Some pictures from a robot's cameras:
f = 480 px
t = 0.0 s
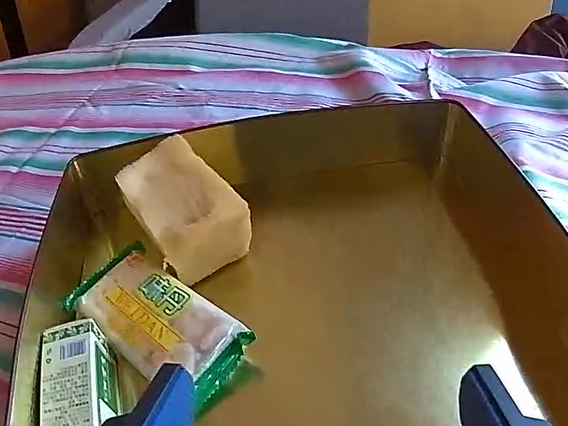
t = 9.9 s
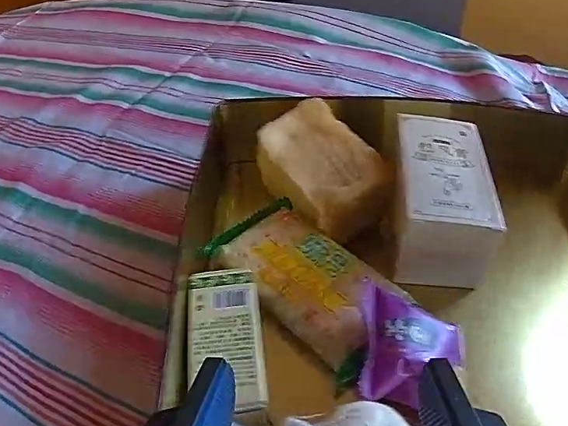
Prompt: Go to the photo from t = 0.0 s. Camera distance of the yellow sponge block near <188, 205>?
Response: Approximately 26.1 centimeters.

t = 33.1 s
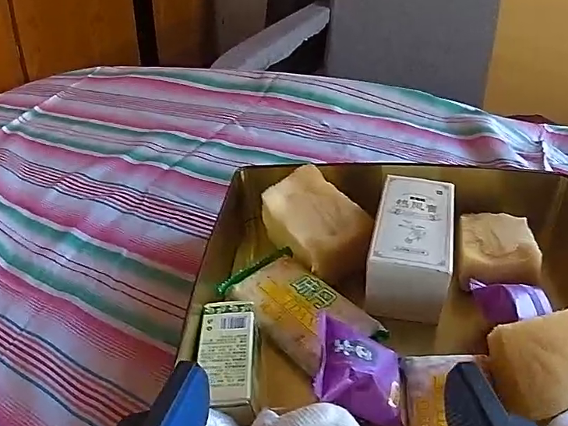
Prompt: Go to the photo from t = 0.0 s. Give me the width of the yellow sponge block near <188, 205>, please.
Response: Probably around 5.4 centimeters.

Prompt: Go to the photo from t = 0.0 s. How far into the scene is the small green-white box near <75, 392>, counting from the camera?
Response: Estimated at 18.7 centimeters.

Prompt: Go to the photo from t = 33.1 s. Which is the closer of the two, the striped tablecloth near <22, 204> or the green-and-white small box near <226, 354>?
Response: The green-and-white small box sits closer.

